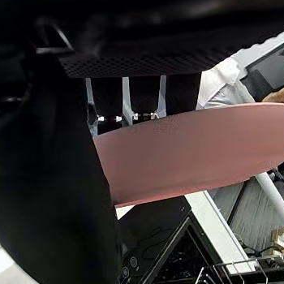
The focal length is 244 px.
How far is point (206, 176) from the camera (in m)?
0.09
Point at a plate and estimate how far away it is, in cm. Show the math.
Pixel: (208, 148)
Opposite edges: (195, 111), (212, 188)
Size in pixels = sqrt((212 - 195)**2 + (188 - 111)**2) = 79 px
Actual size ~ 3.1 cm
Distance = focal length * actual size / size in pixels = 244 * 3.1 / 79 = 9.6 cm
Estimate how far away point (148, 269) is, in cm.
43.1
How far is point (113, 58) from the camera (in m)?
0.07
